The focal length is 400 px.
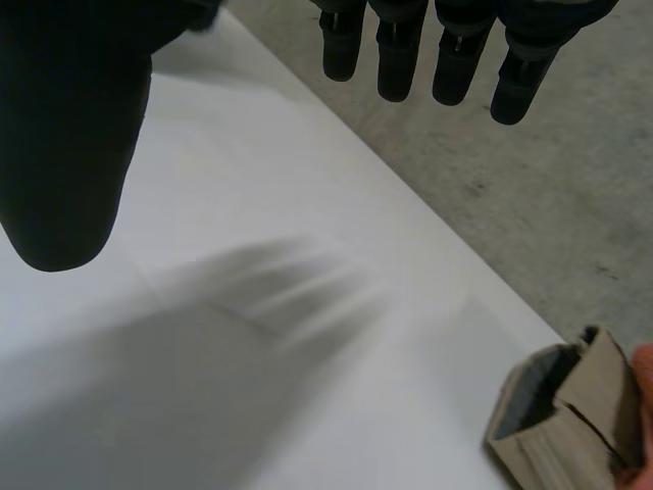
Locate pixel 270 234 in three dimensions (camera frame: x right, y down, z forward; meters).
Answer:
(-0.037, -0.005, 0.286)

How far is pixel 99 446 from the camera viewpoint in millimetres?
129

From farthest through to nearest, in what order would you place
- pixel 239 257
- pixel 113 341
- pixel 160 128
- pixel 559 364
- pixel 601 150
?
pixel 601 150 > pixel 559 364 > pixel 160 128 > pixel 239 257 > pixel 113 341

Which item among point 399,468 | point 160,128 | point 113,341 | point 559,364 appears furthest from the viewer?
point 559,364

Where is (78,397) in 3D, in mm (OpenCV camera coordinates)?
(-83, 53, 135)

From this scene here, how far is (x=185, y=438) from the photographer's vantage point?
0.147 metres

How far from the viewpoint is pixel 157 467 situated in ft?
0.440

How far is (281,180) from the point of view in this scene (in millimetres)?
362

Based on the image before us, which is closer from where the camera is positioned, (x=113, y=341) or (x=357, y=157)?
(x=113, y=341)

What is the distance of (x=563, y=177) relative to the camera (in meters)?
0.562

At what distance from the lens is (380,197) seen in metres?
0.516

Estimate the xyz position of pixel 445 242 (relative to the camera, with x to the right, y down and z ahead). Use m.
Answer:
(0.170, 0.001, 0.559)

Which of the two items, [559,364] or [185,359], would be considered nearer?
[185,359]

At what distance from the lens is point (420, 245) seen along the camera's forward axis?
476 mm

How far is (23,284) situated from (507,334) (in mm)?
439

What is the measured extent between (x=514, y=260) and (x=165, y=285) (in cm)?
55.5

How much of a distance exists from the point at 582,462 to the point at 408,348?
11.6 cm

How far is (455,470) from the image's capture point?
0.736 ft

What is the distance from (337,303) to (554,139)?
46.8cm

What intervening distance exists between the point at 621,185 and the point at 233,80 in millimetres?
526

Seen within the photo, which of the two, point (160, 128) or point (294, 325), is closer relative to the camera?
point (294, 325)

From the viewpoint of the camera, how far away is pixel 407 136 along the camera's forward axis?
0.668m

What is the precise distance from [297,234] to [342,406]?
0.460 ft
